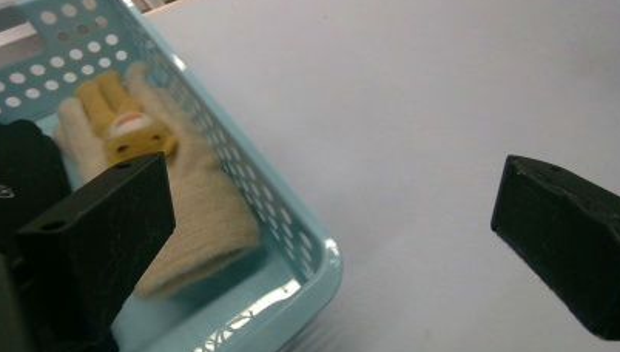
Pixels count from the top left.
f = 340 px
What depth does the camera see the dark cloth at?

21.7 cm

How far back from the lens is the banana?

I can't find the banana in this picture.

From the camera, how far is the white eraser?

I can't find the white eraser in this picture.

